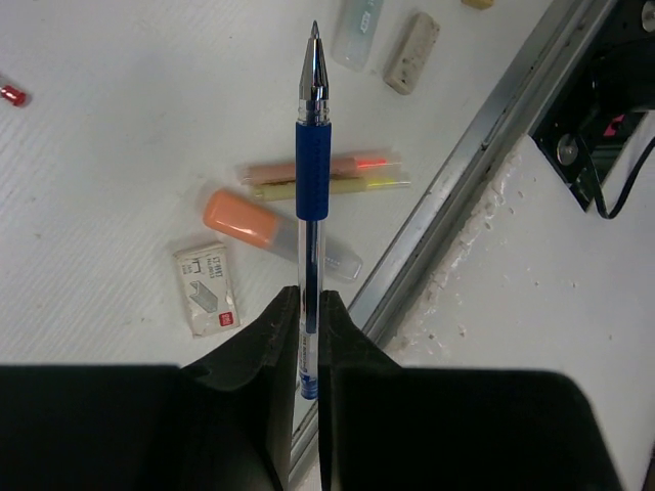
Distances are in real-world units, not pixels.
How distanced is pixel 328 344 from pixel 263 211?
17.3cm

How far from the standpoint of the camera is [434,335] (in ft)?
1.15

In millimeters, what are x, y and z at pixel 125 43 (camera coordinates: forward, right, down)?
(215, -108, -113)

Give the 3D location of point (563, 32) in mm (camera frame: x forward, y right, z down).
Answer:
(351, 213, -195)

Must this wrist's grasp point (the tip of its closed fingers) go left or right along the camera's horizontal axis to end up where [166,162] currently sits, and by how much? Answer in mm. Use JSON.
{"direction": "left", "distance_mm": 87}

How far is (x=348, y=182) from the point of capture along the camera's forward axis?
0.920 feet

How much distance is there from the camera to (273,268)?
0.901 ft

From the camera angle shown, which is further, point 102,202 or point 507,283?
point 507,283

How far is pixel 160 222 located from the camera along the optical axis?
24.0cm

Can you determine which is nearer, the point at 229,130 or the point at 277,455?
the point at 277,455

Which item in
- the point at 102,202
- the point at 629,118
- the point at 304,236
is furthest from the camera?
the point at 629,118

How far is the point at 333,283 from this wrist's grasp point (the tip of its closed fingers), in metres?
0.15

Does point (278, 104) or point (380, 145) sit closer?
point (278, 104)

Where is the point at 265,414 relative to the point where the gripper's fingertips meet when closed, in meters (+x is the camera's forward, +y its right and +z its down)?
(-0.069, -0.006, 0.016)

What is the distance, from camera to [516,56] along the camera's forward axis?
334 mm

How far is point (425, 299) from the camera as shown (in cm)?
33.8

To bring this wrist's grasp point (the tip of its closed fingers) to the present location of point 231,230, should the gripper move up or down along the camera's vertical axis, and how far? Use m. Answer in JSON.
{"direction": "up", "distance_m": 0.030}

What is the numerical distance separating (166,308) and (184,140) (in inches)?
4.08

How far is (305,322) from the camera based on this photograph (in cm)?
14.5

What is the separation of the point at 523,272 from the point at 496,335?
0.07 m

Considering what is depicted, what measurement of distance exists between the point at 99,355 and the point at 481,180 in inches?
12.49

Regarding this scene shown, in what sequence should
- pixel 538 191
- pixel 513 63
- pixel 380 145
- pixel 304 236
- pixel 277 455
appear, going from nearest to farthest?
pixel 277 455 < pixel 304 236 < pixel 380 145 < pixel 513 63 < pixel 538 191

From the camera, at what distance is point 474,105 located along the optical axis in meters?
0.32

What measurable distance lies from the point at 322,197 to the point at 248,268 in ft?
0.51

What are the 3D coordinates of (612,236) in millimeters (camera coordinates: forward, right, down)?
(437, 319, -16)

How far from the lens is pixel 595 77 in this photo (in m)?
0.36

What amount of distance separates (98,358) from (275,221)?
135 mm
